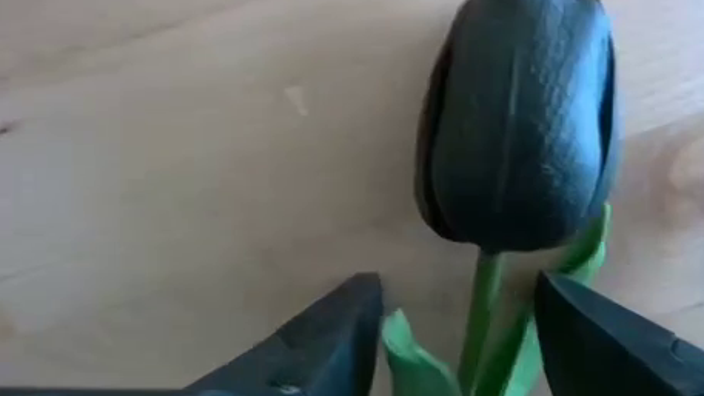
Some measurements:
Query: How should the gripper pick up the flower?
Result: Grip it gently by the stem so that the head isn't crushed.
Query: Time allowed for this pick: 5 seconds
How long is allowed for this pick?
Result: 5 seconds
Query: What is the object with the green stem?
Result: A dark tulip
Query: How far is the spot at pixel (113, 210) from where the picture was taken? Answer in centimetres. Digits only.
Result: 10.2
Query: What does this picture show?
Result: A dark tulip with a green stem and leaves lies on a light wooden surface, with the dark fingers of a gripper at the bottom edge.
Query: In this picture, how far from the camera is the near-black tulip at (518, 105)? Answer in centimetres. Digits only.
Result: 6.7
